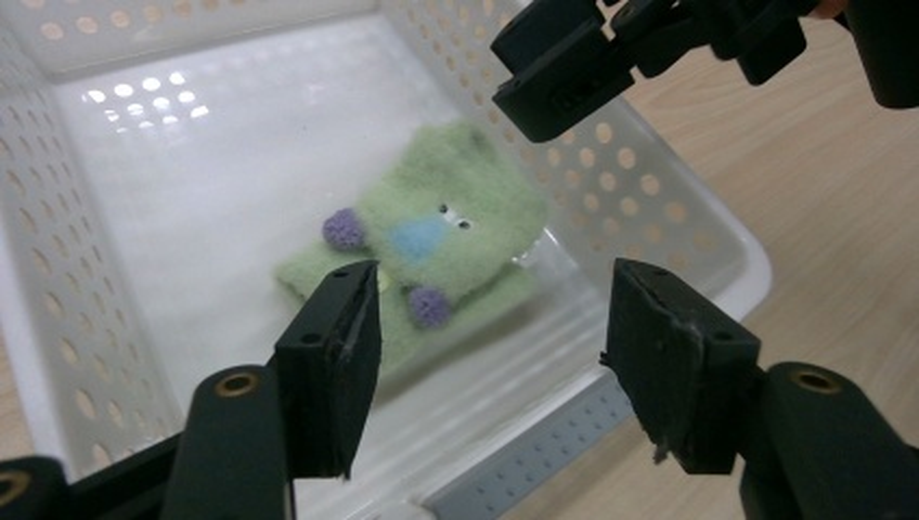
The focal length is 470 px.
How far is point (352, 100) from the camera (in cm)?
27.4
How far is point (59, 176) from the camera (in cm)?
18.9
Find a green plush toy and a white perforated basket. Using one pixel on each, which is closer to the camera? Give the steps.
Green plush toy: at (447, 217), depth ≈ 19.8 cm
White perforated basket: at (209, 118), depth ≈ 24.9 cm
Comparison: 19.8 < 24.9
Answer: green plush toy
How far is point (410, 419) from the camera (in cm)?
19.6
